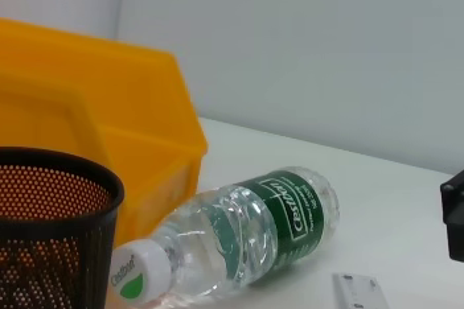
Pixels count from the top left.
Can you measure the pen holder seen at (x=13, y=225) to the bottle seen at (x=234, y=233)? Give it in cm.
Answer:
19.0 cm
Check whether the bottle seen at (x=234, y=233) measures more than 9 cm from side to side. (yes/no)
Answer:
No
